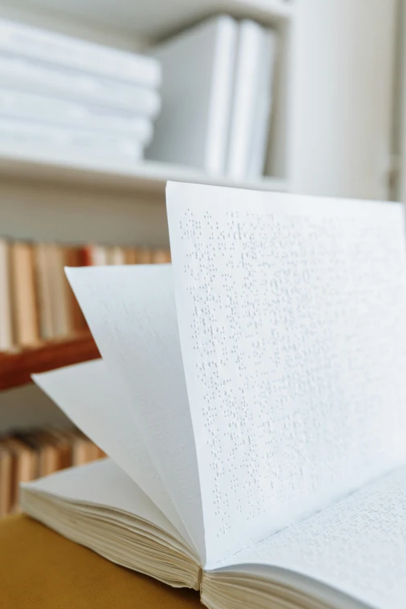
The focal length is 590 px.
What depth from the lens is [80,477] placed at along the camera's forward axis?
0.44 meters

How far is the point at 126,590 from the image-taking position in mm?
317

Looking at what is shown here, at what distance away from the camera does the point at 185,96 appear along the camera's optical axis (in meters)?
1.11

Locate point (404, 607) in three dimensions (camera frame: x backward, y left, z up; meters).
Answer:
(-0.21, -0.07, -0.11)

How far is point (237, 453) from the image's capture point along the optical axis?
0.30 meters

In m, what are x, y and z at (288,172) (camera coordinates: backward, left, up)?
(-1.14, -0.17, 0.26)

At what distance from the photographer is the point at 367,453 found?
1.27ft

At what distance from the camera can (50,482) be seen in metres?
0.44

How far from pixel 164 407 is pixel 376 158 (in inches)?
53.9

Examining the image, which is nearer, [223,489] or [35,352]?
[223,489]

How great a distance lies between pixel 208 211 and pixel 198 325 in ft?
0.21

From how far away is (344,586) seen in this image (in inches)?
8.8

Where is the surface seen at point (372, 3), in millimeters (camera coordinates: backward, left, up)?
(-1504, -436, 772)

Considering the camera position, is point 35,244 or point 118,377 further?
point 35,244

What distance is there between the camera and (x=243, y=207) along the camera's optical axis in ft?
1.11

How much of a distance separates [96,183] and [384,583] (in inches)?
36.9

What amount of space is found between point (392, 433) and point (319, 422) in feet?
0.28

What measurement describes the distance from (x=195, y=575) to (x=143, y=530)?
52mm

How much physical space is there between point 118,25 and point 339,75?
573 mm

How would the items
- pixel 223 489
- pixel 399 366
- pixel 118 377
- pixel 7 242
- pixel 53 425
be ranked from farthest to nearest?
pixel 53 425 > pixel 7 242 > pixel 399 366 > pixel 118 377 > pixel 223 489

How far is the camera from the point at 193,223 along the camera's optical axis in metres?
0.31

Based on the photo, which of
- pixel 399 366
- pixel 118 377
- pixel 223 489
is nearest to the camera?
pixel 223 489

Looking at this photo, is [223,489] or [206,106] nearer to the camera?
[223,489]
